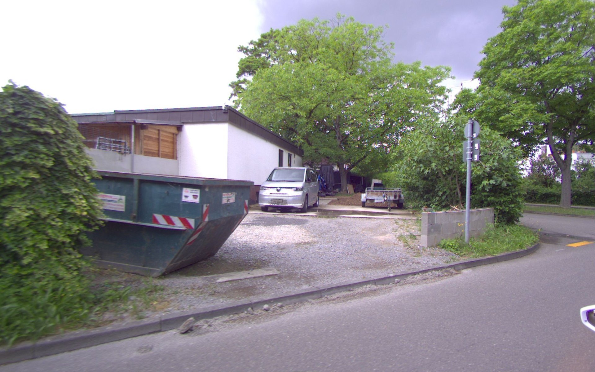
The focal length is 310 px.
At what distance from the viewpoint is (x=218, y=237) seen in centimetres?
575

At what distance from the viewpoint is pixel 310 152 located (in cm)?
2391

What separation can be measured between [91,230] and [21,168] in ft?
5.15

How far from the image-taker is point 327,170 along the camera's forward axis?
74.2ft

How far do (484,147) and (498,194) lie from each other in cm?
160

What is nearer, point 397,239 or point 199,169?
point 397,239

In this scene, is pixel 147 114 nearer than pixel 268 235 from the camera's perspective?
No

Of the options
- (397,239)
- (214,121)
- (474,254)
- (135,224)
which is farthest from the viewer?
(214,121)

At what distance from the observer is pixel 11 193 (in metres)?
3.20

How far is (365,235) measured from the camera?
823 centimetres

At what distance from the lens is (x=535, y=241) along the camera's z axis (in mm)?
8696

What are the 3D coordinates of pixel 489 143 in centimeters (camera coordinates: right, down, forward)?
(568, -128, 911)

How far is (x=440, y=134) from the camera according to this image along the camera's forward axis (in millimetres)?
9890

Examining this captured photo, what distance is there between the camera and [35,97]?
138 inches

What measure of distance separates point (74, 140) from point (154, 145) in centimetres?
773

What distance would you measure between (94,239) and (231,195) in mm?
2193

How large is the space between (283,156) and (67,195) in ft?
55.2

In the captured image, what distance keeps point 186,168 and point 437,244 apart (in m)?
9.48

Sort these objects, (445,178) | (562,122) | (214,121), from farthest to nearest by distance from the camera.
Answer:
(562,122) → (214,121) → (445,178)

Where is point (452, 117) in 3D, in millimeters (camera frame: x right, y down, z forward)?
(4819, -2146, 9626)

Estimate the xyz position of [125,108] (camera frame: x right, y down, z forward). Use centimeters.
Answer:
(-721, -317, 1259)

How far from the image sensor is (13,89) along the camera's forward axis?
3.38 metres

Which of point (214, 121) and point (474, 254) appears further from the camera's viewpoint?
point (214, 121)
